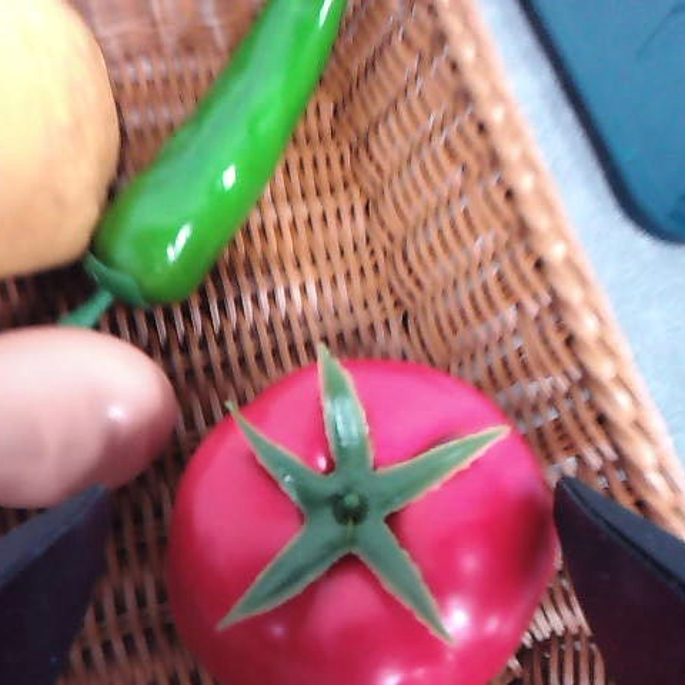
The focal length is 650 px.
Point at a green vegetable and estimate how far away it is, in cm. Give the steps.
Location: (167, 227)
Edge pixels: (170, 137), (257, 199)
Size in the image = sqrt((257 - 170)**2 + (199 - 137)**2) = 107 px
True size ~ 3.1 cm
Distance from the camera = focal length * true size / size in the image = 650 * 3.1 / 107 = 18.8 cm
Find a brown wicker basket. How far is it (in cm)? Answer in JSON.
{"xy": [407, 236], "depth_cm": 20.7}
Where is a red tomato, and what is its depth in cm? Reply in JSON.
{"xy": [477, 535], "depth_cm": 12.1}
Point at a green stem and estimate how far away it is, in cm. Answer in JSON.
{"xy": [87, 314], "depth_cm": 17.9}
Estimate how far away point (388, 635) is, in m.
0.114
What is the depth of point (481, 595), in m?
0.117
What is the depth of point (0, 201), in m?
0.155
